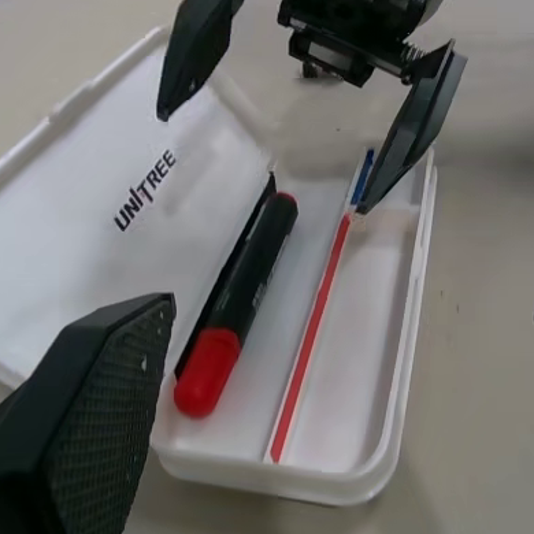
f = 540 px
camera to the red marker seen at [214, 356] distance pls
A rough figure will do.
Close to 21 cm.
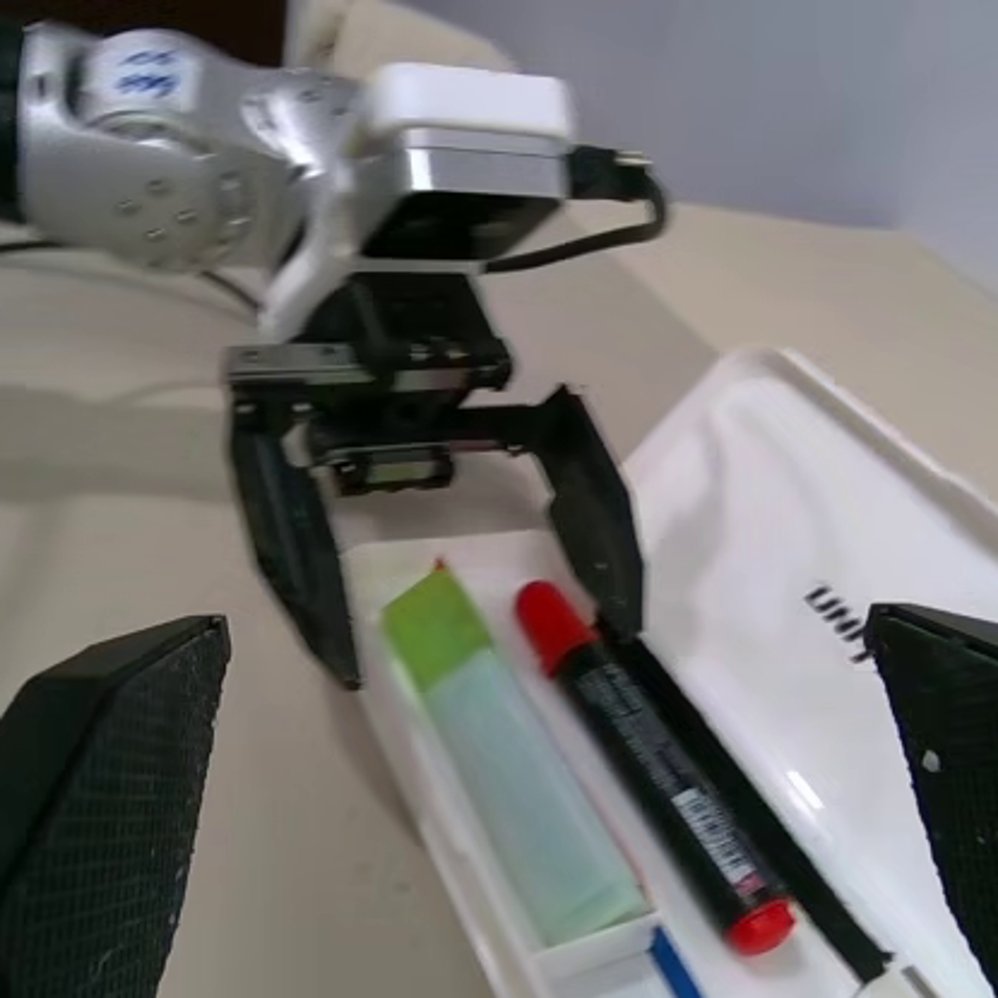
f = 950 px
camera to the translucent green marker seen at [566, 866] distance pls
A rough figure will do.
Close to 23 cm.
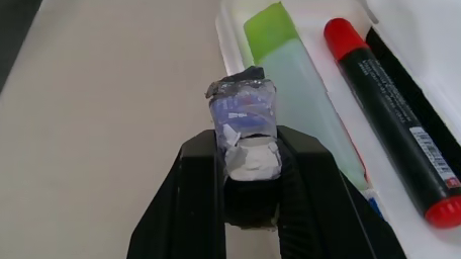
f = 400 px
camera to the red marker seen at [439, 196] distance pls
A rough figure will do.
Close to 15 cm.
